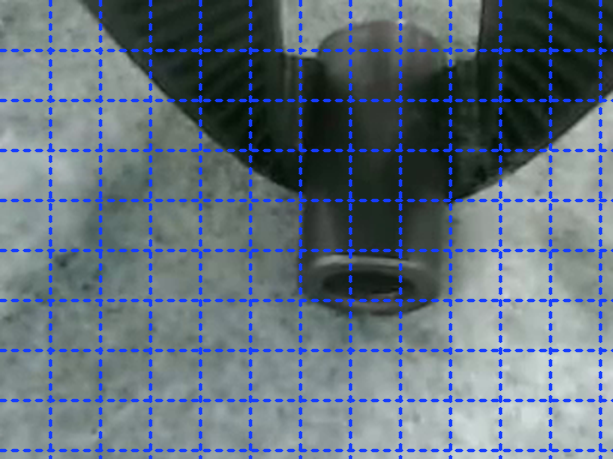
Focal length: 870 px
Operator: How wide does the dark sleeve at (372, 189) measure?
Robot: 1.7 cm
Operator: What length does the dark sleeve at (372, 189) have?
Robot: 3.8 cm
